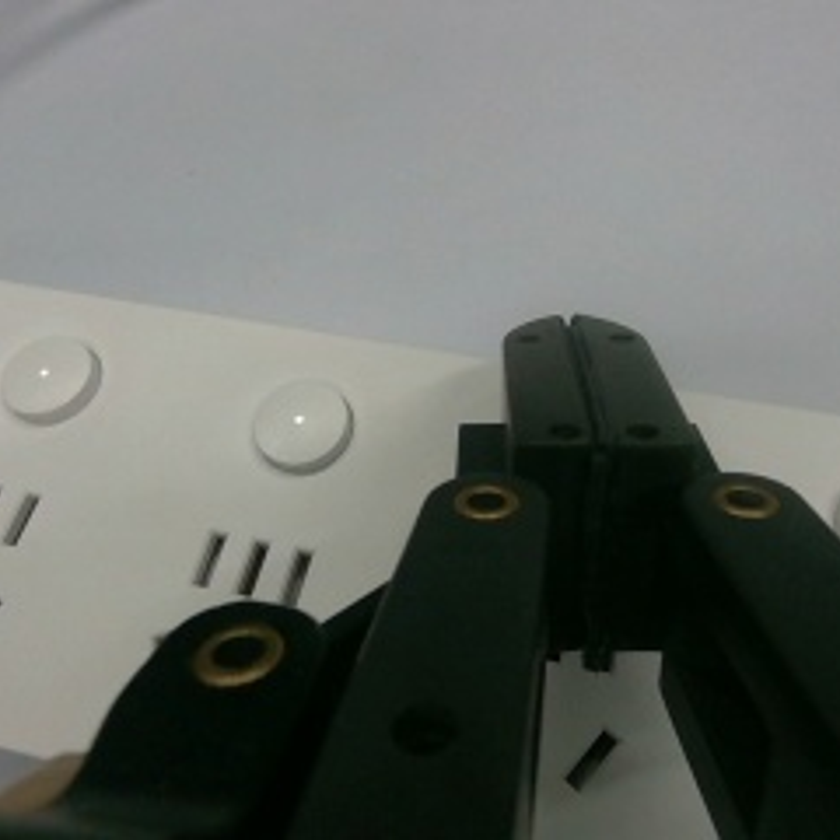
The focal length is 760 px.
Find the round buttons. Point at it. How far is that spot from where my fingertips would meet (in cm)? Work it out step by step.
Where the fingertips would meet: at (582, 434), depth ≈ 11.2 cm
Round buttons: at (302, 425), depth ≈ 11.2 cm
Ahead = object depth − fingertip depth = 11.2 − 11.2 = 0.0 cm
Right of the fingertips ≈ -4.1 cm
Down from the fingertips ≈ -0.1 cm
Total distance = √(ahead² + right² + down²) = √(0.0² + (-4.1)² + (-0.1)²) = 4.1 cm
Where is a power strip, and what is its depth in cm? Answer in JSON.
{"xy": [36, 526], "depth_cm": 10.8}
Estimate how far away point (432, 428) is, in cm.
11.4
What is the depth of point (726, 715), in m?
0.071
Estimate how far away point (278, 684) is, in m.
0.056
